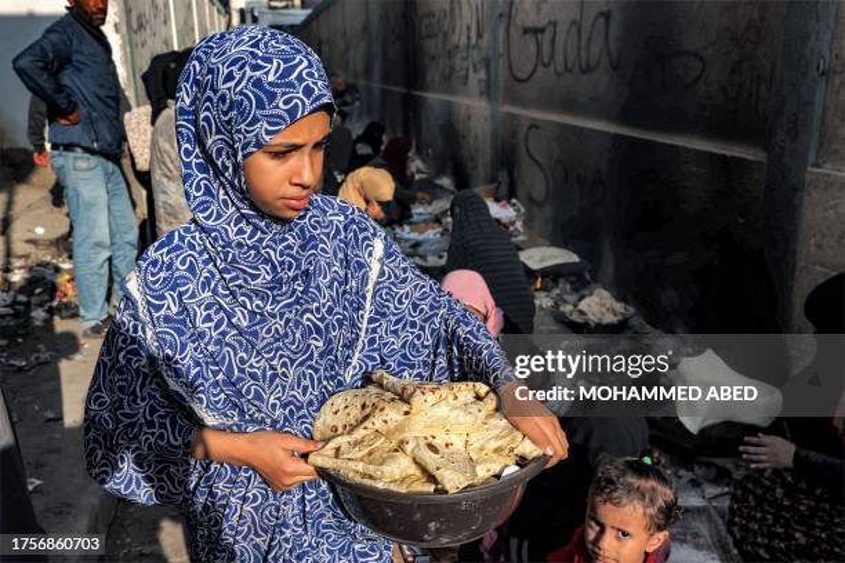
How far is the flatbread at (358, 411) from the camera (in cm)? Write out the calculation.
Opposite edges: (313, 435), (407, 404)
Real size ≈ 21.6 cm
Size in pixels = √((407 - 313)² + (435 - 404)²) = 99 px
Focal length ≈ 720 px
Depth = focal length · real size / size in pixels = 720 · 21.6 / 99 = 157.1 cm
